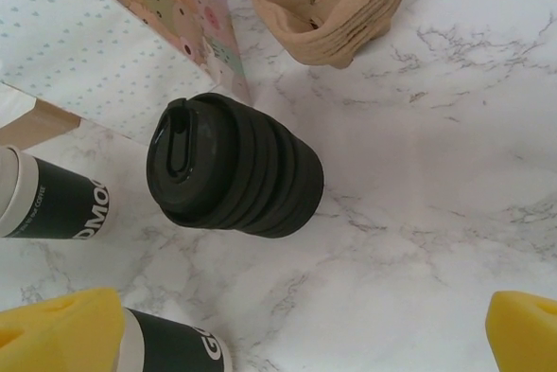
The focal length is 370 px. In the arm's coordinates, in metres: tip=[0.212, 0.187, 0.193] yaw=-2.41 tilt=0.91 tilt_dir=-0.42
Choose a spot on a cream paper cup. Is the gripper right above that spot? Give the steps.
Cream paper cup: at (52, 207)
Going straight down, the gripper lands at: (434, 311)
Gap right in the image ≈ -0.324 m
Gap up in the image ≈ 0.088 m
Image right, in the arm's axes = (cos(yaw), sin(yaw)) = (cos(-2.41), sin(-2.41)) = (-0.744, -0.668)
Image up, in the arm's axes = (-sin(yaw), cos(yaw)) = (0.668, -0.744)
Move = gap right · image right + gap up · image up = -0.324 · (-0.744, -0.668) + 0.088 · (0.668, -0.744) = (0.300, 0.151) m
New position = tip + move = (0.212, 0.187) + (0.300, 0.151) = (0.512, 0.338) m
Distance to move = √(0.300² + 0.151²) = 0.336 m
Lined up (within 0.02 m)? 0.336 ≥ 0.02, so no
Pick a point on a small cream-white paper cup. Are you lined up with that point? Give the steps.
Small cream-white paper cup: at (171, 355)
Going straight down, the gripper lands at: (434, 311)
Gap right in the image ≈ -0.150 m
Gap up in the image ≈ -0.028 m
Image right, in the arm's axes = (cos(yaw), sin(yaw)) = (cos(-2.41), sin(-2.41)) = (-0.744, -0.668)
Image up, in the arm's axes = (-sin(yaw), cos(yaw)) = (0.668, -0.744)
Move = gap right · image right + gap up · image up = -0.150 · (-0.744, -0.668) + (-0.028) · (0.668, -0.744) = (0.093, 0.121) m
New position = tip + move = (0.212, 0.187) + (0.093, 0.121) = (0.305, 0.308) m
Distance to move = √(0.093² + 0.121²) = 0.153 m
Lined up (within 0.02 m)? 0.153 ≥ 0.02, so no
